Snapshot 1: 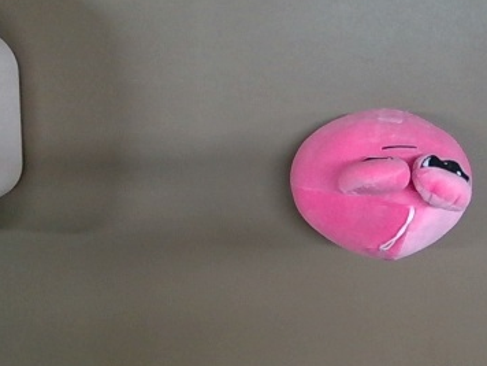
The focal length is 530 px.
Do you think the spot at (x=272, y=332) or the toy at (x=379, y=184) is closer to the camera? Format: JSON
{"answer": "toy at (x=379, y=184)"}
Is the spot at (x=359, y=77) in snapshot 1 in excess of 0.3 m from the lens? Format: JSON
{"answer": true}
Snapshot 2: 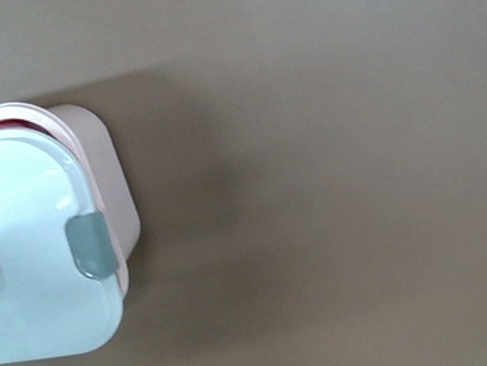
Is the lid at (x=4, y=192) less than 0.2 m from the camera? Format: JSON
{"answer": false}
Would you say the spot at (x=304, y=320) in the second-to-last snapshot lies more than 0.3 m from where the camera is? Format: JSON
{"answer": true}
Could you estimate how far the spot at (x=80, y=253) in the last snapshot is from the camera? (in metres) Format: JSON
{"answer_m": 0.524}
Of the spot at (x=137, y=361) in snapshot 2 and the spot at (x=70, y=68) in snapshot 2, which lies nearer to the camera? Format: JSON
{"answer": "spot at (x=70, y=68) in snapshot 2"}
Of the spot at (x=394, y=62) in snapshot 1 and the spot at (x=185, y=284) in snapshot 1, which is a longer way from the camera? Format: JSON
{"answer": "spot at (x=185, y=284) in snapshot 1"}
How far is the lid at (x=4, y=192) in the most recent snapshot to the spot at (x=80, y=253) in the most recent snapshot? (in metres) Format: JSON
{"answer_m": 0.086}
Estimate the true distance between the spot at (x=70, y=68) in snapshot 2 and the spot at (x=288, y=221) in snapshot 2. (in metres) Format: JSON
{"answer_m": 0.314}
